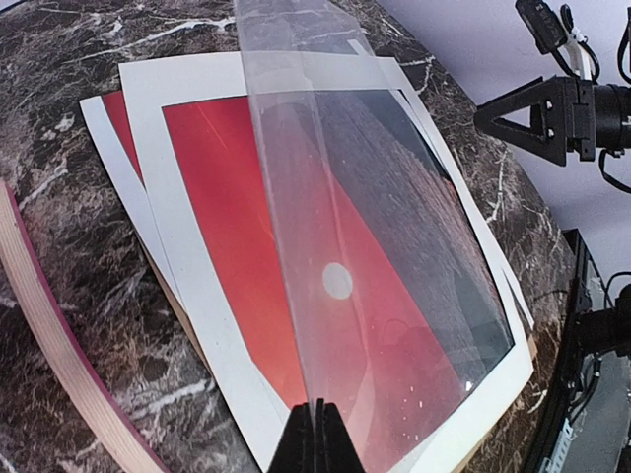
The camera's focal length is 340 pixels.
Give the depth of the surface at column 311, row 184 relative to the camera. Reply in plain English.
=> Seen from the camera, the surface at column 311, row 184 lies at a depth of 24.6cm.
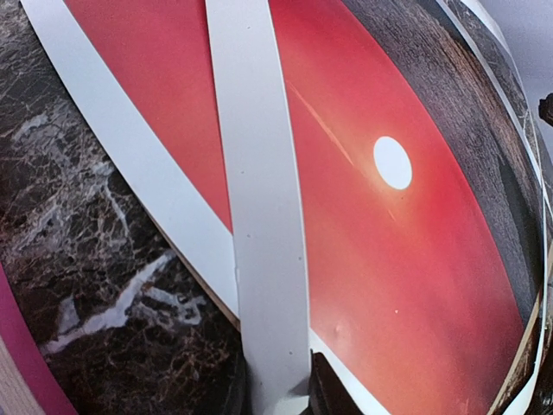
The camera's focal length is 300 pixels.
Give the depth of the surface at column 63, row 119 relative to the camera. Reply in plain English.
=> Seen from the camera, the surface at column 63, row 119 lies at a depth of 8.5cm.
